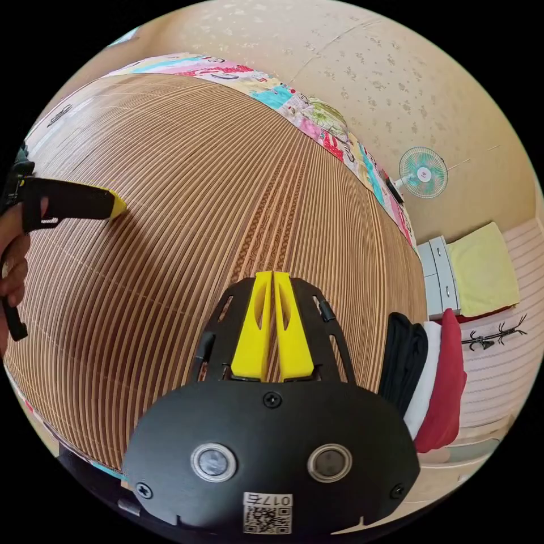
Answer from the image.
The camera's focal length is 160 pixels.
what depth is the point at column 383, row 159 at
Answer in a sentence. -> The point at column 383, row 159 lies at roughly 97 centimetres from the camera.
